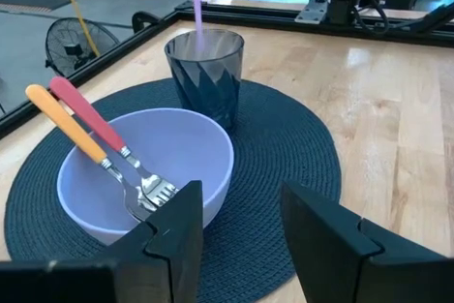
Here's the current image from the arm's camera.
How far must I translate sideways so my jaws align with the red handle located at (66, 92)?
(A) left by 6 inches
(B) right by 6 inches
(A)
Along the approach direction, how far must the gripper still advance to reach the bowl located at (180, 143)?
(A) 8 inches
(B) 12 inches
(A)
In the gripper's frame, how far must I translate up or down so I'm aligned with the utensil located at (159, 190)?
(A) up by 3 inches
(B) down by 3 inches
(B)
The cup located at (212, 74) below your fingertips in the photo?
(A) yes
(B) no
(B)
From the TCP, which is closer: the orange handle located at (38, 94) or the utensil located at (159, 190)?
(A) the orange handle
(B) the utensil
(B)
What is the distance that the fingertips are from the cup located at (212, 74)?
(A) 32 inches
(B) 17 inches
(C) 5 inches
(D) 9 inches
(D)
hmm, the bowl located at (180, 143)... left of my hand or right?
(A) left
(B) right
(A)
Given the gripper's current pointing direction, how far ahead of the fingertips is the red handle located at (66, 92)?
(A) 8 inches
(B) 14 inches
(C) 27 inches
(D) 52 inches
(A)
